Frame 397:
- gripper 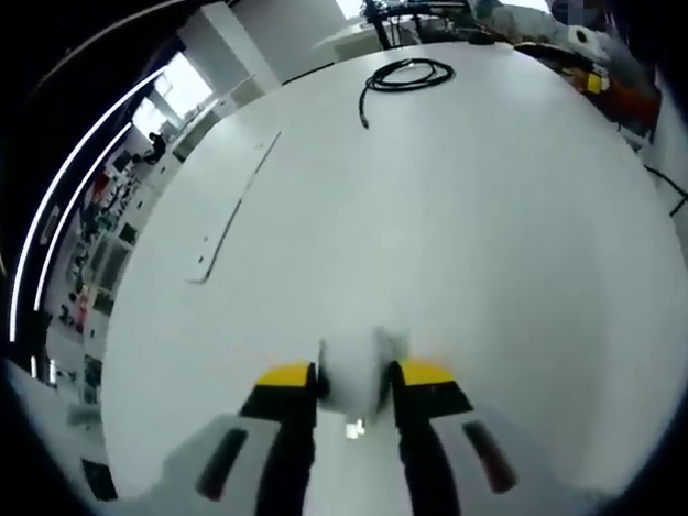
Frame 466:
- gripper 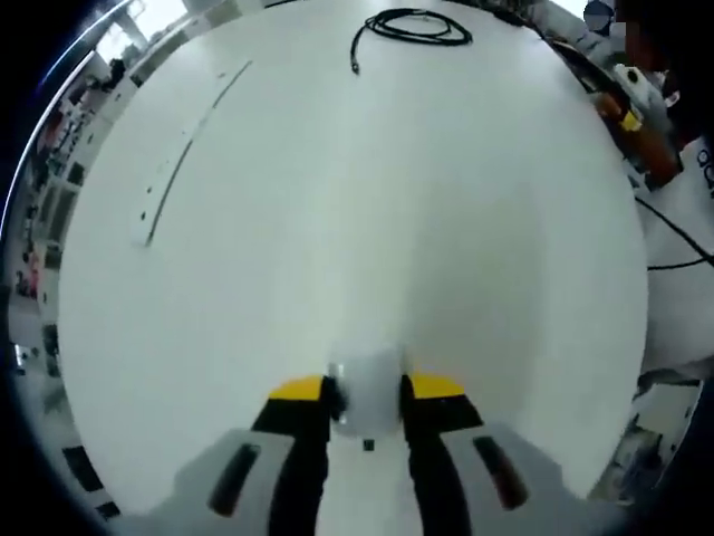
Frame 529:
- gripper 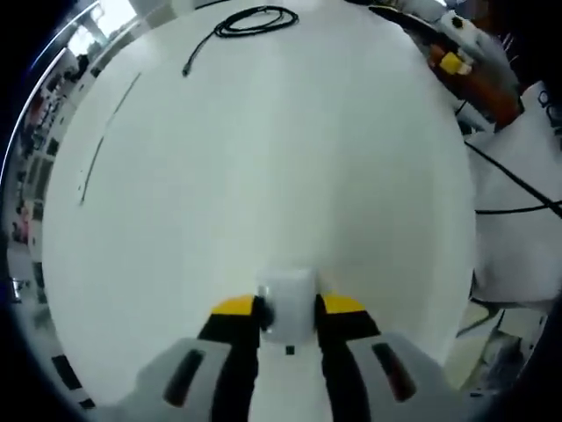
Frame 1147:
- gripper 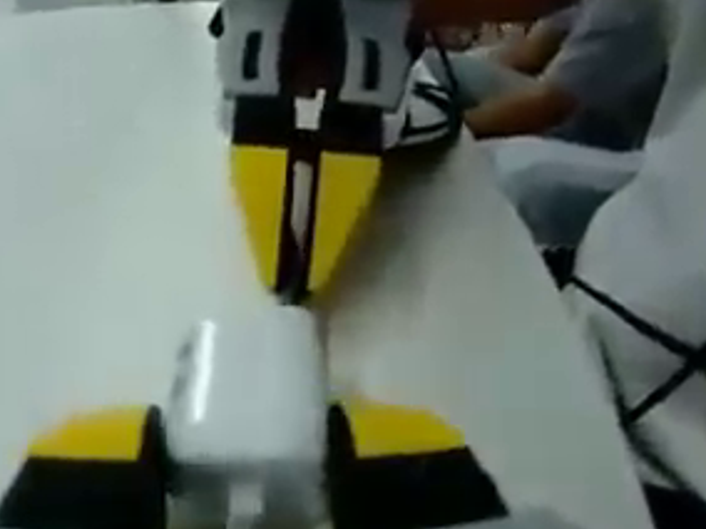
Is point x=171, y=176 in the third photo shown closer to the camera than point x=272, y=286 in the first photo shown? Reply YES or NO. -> YES
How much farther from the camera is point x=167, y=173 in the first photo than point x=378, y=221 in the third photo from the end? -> 154.3 centimeters
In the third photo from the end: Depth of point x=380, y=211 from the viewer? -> Approximately 15.3 centimeters
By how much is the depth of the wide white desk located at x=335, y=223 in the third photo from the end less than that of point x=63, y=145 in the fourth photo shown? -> 12.3 centimeters
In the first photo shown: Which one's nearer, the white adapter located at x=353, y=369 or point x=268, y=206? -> The white adapter located at x=353, y=369
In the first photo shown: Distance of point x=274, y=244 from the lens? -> Approximately 22.7 centimeters
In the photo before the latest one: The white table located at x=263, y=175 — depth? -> Approximately 15.1 centimeters
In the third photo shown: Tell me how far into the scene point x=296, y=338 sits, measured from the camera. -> Approximately 8.9 centimeters
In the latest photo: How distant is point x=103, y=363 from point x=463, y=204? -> Approximately 17.8 centimeters
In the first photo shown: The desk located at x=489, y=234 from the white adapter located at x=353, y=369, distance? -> Approximately 13.0 centimeters
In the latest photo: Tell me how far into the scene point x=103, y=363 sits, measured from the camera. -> Approximately 15.3 centimeters
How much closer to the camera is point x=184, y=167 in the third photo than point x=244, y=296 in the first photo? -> 5.1 centimeters
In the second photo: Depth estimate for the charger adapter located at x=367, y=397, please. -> Approximately 9.1 centimeters
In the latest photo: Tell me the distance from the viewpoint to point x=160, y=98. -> Approximately 35.1 centimeters
